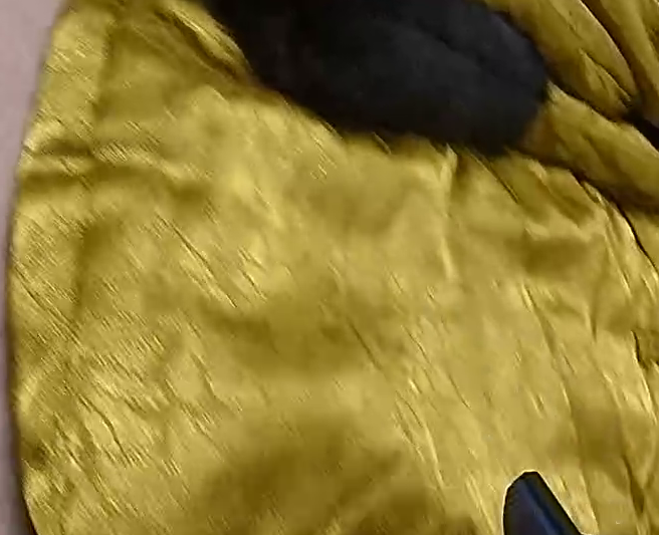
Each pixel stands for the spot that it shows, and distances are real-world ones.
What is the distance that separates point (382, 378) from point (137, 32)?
0.100 m

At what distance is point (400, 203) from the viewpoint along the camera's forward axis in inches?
6.30

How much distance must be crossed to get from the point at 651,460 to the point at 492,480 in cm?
9.2

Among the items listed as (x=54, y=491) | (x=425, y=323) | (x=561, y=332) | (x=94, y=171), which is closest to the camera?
(x=54, y=491)

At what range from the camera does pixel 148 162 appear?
123 millimetres

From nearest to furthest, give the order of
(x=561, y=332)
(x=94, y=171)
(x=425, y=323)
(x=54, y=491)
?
(x=54, y=491) → (x=94, y=171) → (x=425, y=323) → (x=561, y=332)

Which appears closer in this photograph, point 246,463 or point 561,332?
point 246,463

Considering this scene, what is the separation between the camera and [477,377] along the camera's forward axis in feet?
0.493

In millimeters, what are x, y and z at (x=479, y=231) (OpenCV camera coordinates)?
(45, -11, 181)

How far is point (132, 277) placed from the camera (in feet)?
0.361

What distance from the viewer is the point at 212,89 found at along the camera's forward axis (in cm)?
13.7

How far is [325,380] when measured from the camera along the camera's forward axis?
119mm

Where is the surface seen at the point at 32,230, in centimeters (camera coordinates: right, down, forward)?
(-5.8, -0.8, 11.1)

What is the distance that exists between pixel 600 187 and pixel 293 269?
0.605 feet

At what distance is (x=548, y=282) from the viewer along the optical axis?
0.633ft

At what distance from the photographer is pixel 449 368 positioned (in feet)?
0.474

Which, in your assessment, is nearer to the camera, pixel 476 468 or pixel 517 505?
pixel 517 505

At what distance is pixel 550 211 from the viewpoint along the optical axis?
0.211 metres

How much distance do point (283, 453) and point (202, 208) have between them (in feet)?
0.165

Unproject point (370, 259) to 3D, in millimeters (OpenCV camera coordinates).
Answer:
(9, -2, 143)

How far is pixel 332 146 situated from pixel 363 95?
19 mm

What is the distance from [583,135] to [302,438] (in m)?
0.183

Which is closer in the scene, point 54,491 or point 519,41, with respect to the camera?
point 54,491
